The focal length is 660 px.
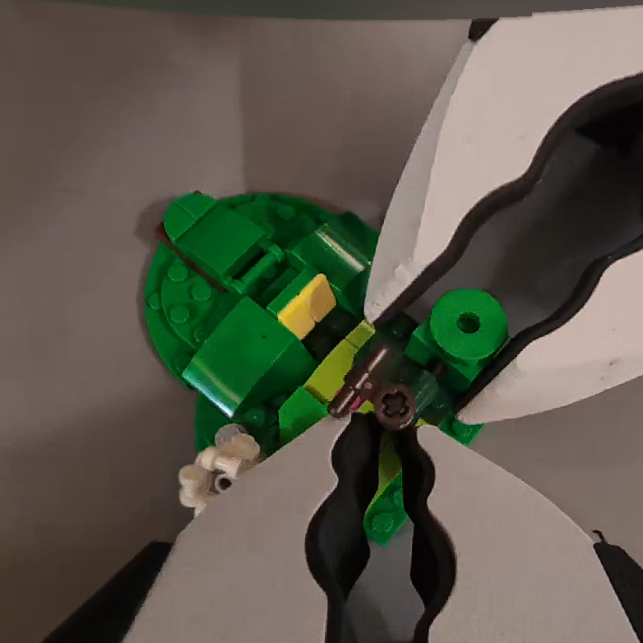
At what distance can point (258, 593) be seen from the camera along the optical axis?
8.1 cm

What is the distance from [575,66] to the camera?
0.131 meters

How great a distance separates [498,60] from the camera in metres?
0.135

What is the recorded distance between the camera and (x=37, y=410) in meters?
0.171

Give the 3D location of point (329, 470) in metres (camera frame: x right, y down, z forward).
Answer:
(0.001, 0.025, 0.107)

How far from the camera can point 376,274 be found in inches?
5.84

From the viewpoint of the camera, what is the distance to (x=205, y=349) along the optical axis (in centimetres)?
16.2

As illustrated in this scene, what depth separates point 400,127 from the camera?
21.5cm

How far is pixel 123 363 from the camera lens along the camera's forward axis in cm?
17.7

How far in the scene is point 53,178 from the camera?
20.2 centimetres
